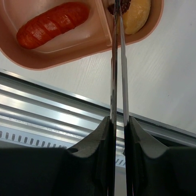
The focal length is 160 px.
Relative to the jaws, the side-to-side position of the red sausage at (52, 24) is 0.073 metres left.
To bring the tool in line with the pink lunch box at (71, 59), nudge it left.
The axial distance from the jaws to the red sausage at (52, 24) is 0.094 metres.
